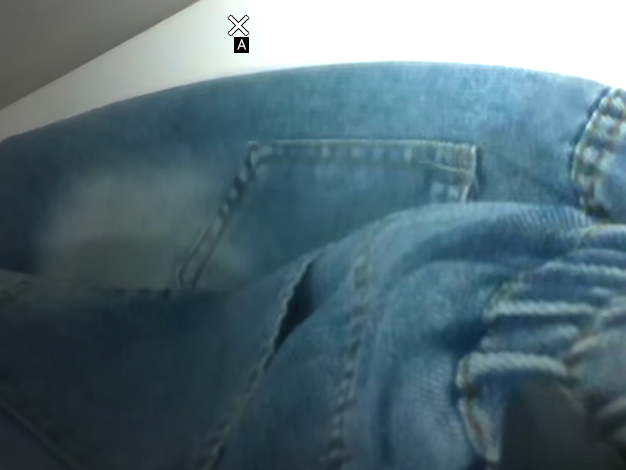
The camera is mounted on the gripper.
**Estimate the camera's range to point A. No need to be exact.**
0.40 m

